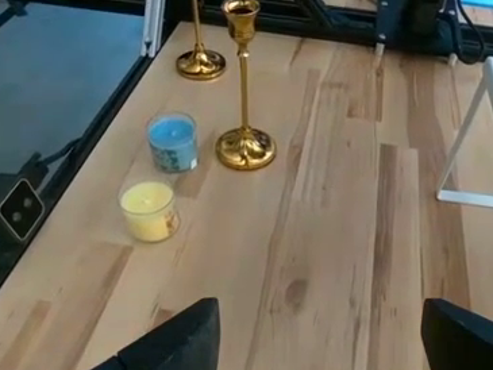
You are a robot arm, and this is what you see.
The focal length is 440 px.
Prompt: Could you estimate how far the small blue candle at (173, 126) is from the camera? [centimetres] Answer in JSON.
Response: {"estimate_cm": 46.0}

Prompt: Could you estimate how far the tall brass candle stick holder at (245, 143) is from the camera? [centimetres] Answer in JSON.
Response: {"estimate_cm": 47.9}

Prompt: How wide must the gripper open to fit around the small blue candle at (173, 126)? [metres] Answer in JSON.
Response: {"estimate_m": 0.046}

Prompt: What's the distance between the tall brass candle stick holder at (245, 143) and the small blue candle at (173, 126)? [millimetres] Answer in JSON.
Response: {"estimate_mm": 77}

